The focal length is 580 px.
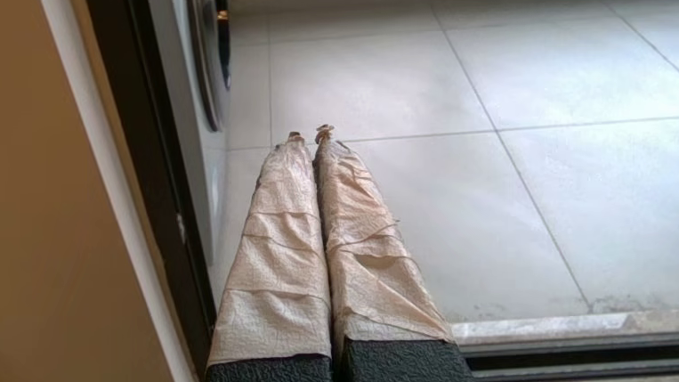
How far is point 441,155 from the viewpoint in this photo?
4.515ft

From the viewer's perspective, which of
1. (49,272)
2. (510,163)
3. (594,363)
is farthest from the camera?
(510,163)

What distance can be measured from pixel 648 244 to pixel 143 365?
98.4 centimetres

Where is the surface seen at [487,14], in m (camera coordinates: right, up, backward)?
(0.441, 0.531, -1.826)

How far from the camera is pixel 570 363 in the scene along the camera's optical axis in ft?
3.24

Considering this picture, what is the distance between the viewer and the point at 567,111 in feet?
4.89

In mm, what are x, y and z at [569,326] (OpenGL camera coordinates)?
(389, -232, -1050)

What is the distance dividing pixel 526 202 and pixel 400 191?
25.9cm

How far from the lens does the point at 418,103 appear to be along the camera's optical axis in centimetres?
151.5

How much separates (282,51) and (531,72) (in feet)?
2.24

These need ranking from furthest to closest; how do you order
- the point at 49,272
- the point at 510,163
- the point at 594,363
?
the point at 510,163, the point at 594,363, the point at 49,272

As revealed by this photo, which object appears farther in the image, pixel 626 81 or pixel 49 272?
pixel 626 81

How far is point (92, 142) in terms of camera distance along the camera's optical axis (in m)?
0.45

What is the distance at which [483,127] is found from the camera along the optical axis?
145.0 centimetres

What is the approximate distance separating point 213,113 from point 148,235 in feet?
1.33

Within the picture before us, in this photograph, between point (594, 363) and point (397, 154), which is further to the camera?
point (397, 154)

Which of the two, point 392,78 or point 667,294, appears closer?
point 667,294

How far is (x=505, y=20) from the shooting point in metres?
1.80

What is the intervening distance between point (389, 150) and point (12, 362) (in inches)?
37.82

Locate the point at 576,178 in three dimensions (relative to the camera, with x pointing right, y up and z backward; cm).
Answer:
(50.4, 2.6, -132.2)

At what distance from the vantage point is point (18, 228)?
481 mm

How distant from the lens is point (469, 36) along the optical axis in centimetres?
173.8

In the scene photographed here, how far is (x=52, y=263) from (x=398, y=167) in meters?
0.93
